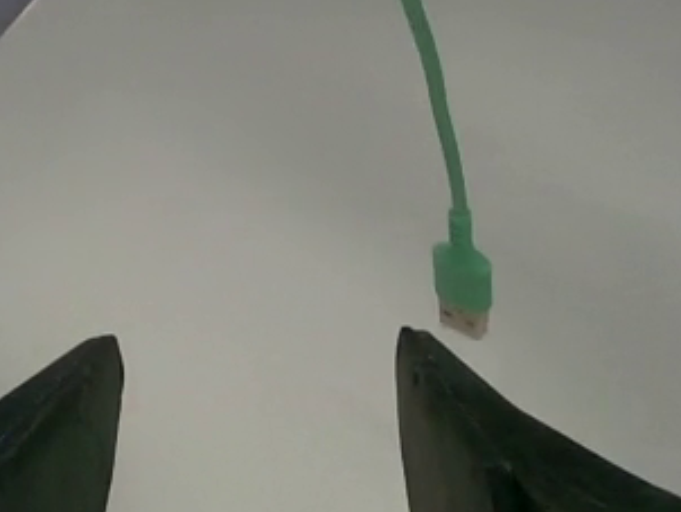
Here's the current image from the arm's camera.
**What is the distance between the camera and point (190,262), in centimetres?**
45.4 centimetres

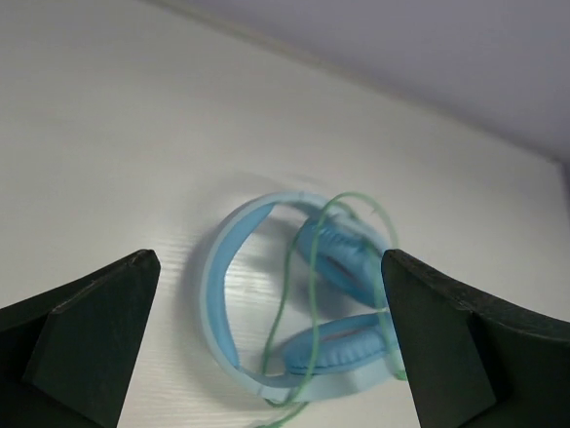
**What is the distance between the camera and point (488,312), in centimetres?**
8.2 centimetres

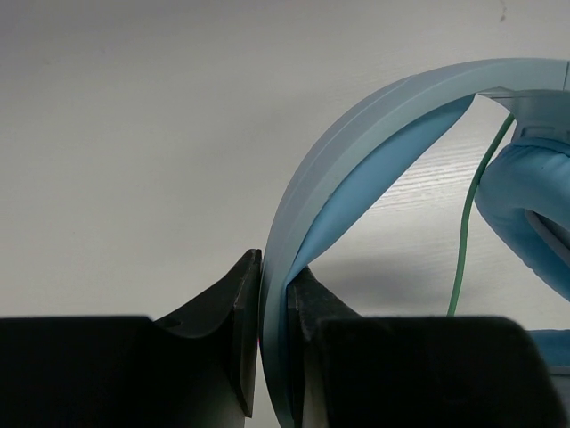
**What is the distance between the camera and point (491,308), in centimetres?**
31.6 centimetres

